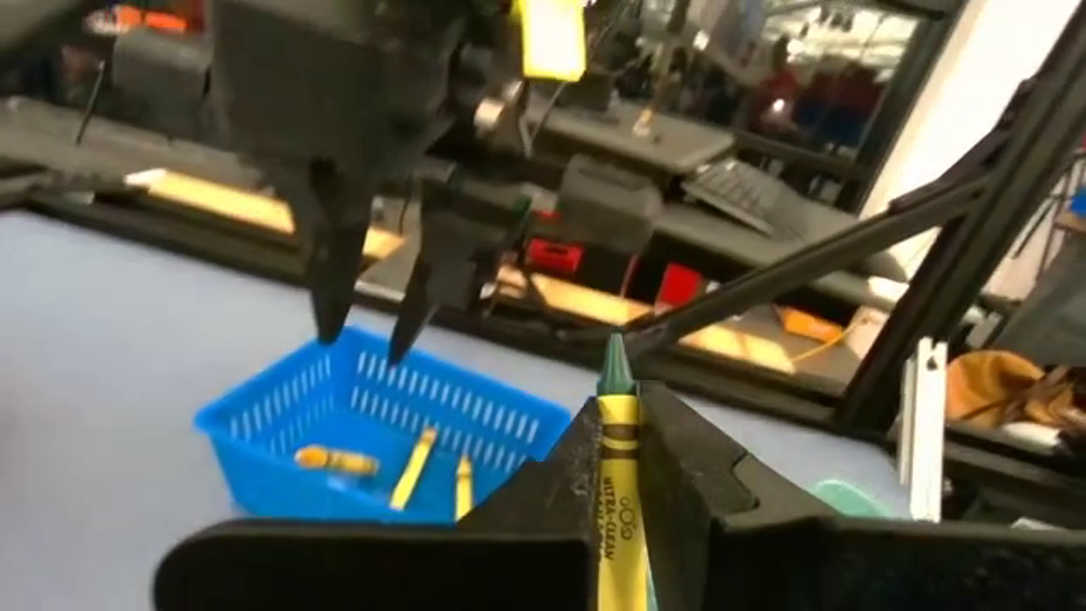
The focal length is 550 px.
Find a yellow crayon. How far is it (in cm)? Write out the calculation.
Location: (360, 460)
Edges: (296, 454), (377, 465)
Apparent size = √((377 - 296)² + (465 - 454)²) = 82 px
Actual size ≈ 4.3 cm
Depth = focal length · actual size / apparent size = 550 · 4.3 / 82 = 28.8 cm
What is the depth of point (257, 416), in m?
0.27
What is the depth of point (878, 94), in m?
2.50
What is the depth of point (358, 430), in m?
0.33
